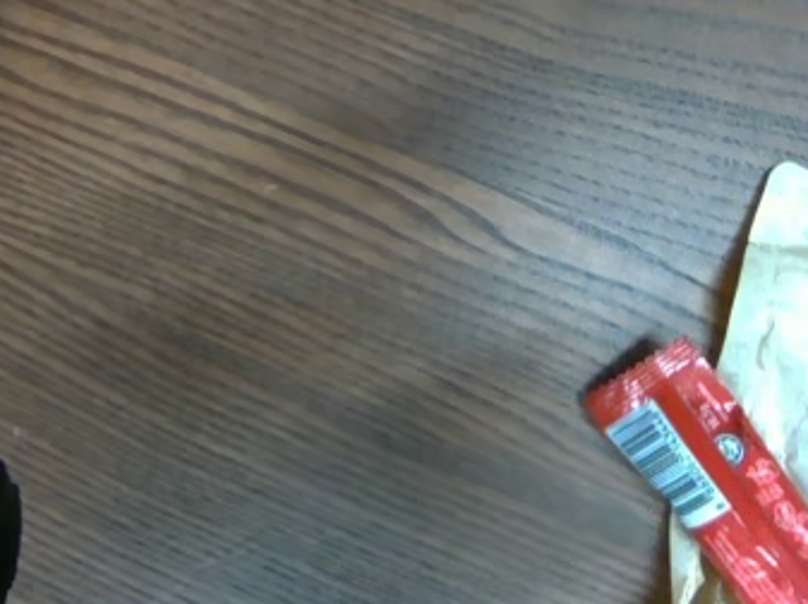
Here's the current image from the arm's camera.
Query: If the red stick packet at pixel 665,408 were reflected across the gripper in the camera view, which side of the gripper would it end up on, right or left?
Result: left
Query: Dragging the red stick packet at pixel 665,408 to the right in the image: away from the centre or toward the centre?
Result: away from the centre
